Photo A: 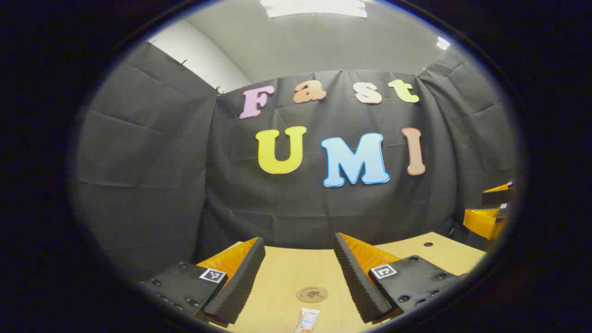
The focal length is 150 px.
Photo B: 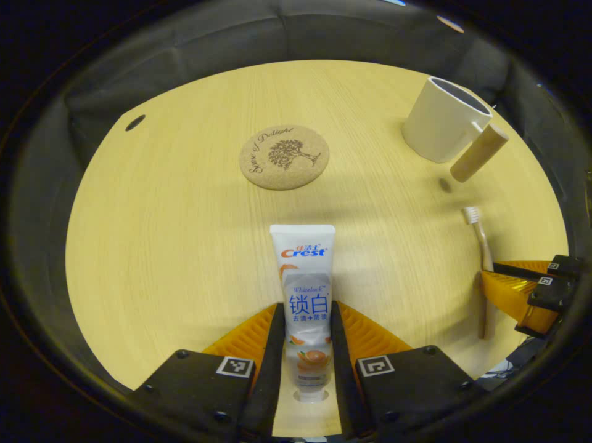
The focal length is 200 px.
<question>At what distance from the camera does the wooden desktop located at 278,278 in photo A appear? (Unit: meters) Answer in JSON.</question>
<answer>{"answer_m": 0.419}</answer>
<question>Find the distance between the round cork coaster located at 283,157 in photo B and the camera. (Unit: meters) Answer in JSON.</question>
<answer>{"answer_m": 0.178}</answer>
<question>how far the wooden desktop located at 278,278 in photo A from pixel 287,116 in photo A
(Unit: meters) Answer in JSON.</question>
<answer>{"answer_m": 1.122}</answer>
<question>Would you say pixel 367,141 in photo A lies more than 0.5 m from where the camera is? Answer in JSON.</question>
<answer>{"answer": true}</answer>
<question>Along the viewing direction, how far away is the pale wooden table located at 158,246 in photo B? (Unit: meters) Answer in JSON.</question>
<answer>{"answer_m": 0.159}</answer>
